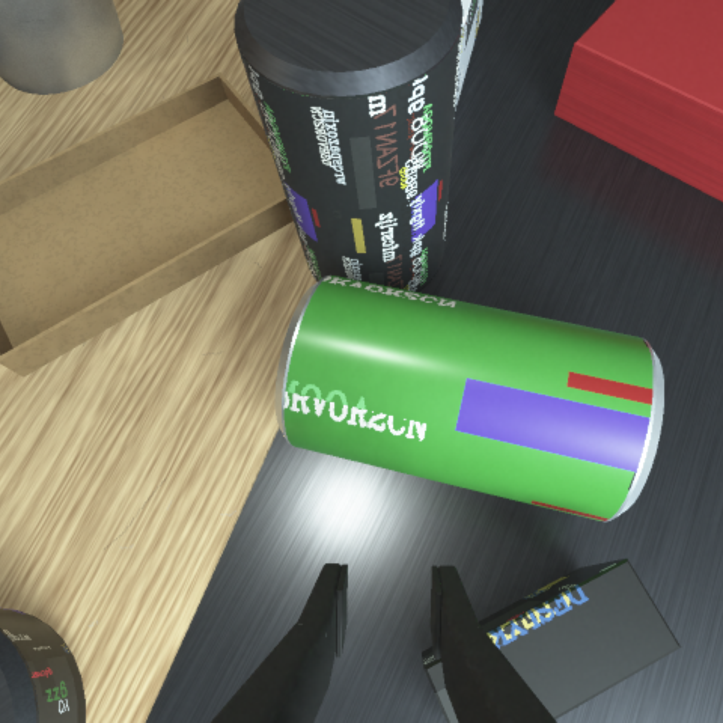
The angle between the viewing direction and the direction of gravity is 24°.
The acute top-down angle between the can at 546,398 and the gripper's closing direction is 13°.
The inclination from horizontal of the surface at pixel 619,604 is 0°.
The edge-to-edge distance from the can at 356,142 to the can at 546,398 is 0.8cm.
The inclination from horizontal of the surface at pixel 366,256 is 90°.
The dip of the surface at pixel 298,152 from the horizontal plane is 90°.
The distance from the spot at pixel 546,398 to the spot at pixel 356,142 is 9.5cm.
